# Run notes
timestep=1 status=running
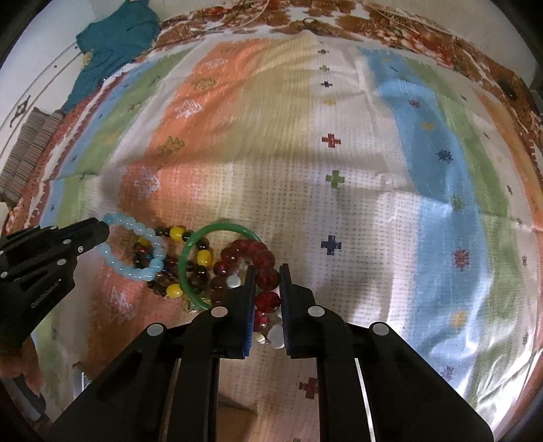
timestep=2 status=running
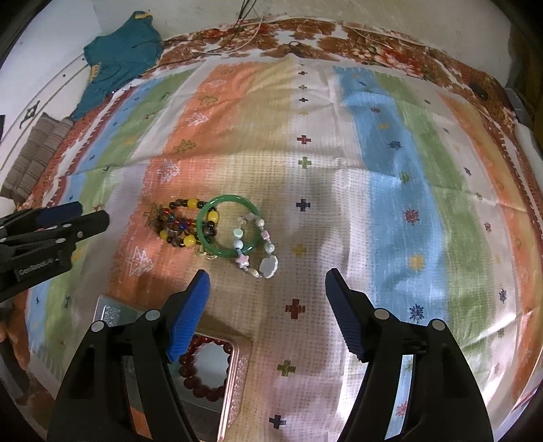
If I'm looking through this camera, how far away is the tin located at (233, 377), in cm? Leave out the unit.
11.1
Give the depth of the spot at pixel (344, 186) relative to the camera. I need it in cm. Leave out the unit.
23.4
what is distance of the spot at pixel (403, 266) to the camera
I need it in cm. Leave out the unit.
19.4
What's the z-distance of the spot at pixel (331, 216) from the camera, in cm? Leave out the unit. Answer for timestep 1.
16.6
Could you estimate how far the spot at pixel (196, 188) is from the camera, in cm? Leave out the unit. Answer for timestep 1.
18.7
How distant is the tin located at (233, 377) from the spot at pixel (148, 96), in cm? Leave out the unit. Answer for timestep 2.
61.1
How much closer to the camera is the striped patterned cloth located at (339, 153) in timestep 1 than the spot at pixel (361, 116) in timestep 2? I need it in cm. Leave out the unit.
11.7
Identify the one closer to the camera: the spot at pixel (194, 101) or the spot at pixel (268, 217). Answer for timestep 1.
spot at pixel (268, 217)
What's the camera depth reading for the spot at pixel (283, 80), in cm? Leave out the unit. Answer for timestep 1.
24.8
